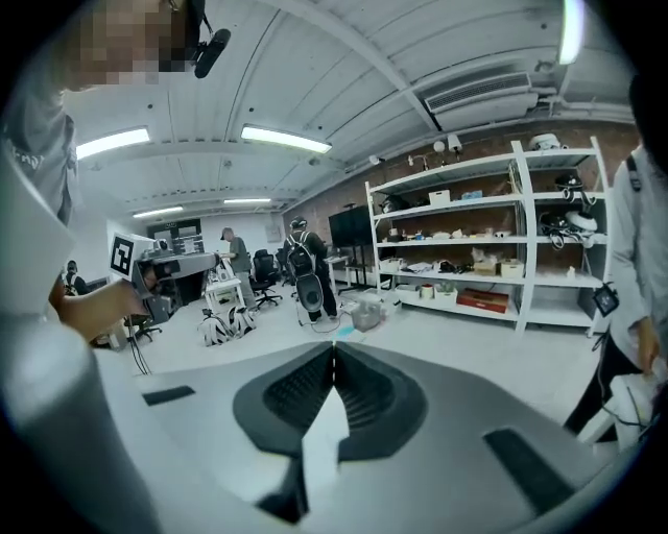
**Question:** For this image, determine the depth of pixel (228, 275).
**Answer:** ~8 feet

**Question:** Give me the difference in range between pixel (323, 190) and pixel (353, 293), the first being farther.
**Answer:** ~3 feet

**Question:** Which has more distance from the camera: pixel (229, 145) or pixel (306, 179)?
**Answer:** pixel (306, 179)

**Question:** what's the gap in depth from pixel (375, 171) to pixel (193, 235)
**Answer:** ~6 feet

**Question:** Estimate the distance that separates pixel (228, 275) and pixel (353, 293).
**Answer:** ~8 feet

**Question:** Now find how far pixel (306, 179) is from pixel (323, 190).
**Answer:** ~2 feet

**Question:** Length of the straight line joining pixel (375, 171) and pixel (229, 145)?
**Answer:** ~9 feet

